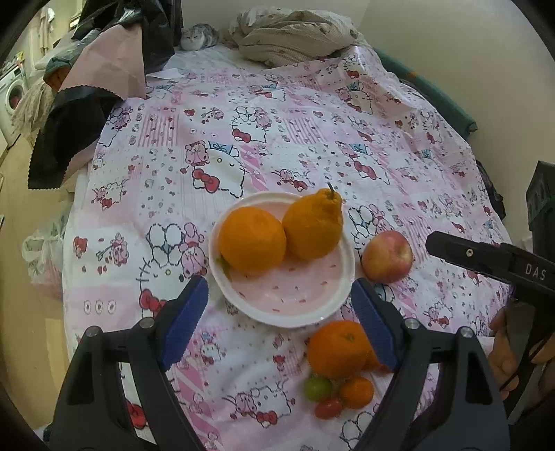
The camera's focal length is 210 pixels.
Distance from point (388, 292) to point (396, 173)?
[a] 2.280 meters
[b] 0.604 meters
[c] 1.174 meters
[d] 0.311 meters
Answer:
[d]
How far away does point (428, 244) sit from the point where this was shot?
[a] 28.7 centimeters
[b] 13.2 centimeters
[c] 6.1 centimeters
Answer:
[b]
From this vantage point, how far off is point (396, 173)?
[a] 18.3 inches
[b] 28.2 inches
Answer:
[a]
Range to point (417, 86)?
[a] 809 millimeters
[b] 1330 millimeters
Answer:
[a]
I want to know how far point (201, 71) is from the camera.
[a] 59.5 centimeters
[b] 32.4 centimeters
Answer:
[a]
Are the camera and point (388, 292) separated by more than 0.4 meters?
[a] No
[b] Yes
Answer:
[a]
